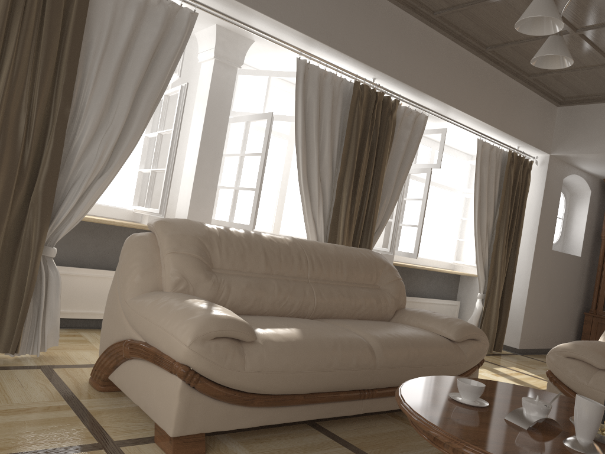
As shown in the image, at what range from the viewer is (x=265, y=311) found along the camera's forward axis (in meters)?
2.81

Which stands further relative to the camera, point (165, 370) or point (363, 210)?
point (363, 210)

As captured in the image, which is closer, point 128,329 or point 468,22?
point 128,329

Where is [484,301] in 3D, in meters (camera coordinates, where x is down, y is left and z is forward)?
(0.81, -2.00, 5.76)

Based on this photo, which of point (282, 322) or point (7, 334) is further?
point (7, 334)

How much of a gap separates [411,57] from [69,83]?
108 inches

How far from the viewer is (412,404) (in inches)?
72.5

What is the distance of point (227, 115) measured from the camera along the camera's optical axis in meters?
3.93

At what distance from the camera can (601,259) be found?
6.73 m

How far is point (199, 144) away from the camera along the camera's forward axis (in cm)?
382

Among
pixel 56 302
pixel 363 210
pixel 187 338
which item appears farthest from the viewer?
pixel 363 210

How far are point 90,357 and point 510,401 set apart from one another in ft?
7.53

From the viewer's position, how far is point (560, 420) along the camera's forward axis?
197cm

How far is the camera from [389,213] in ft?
15.2

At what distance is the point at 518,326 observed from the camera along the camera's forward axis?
5.98 metres

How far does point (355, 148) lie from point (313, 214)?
62 centimetres

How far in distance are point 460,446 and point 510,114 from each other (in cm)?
456

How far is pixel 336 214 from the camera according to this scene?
163 inches

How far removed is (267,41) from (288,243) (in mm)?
1682

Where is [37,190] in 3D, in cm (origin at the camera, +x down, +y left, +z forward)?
(-19, 141, 279)

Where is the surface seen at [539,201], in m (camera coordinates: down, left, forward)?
(-0.29, -2.72, 6.00)

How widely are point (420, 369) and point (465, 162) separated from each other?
4.45 m

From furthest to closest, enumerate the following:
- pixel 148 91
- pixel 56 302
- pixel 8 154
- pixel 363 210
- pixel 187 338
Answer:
pixel 363 210 > pixel 148 91 > pixel 56 302 > pixel 8 154 > pixel 187 338
